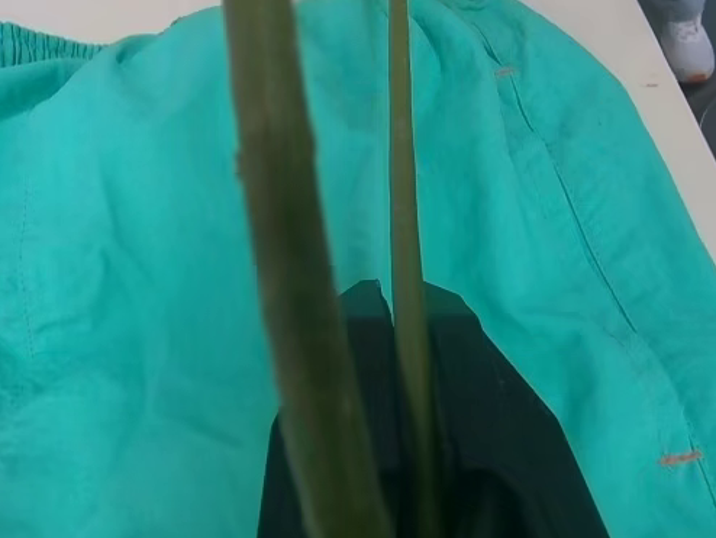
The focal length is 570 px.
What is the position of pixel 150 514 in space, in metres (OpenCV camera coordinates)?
(-0.052, 0.062, 0.145)

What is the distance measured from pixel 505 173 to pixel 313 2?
0.079 metres

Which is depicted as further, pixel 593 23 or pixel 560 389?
pixel 593 23

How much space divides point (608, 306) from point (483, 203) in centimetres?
4.5

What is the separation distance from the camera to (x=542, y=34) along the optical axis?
0.200 m

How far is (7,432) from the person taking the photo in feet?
0.514

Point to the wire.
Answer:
(403, 186)

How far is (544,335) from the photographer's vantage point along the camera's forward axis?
0.515 feet

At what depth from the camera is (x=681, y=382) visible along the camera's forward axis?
0.482ft

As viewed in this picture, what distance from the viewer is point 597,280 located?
163 mm

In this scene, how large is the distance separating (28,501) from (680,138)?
0.225 meters

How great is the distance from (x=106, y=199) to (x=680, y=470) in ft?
0.550

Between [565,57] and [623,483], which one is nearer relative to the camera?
[623,483]

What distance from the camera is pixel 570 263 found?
164mm

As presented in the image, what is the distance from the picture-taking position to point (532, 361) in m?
0.156

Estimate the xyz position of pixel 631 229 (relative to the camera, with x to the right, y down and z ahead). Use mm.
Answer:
(79, -11, 166)

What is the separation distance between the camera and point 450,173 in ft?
0.590
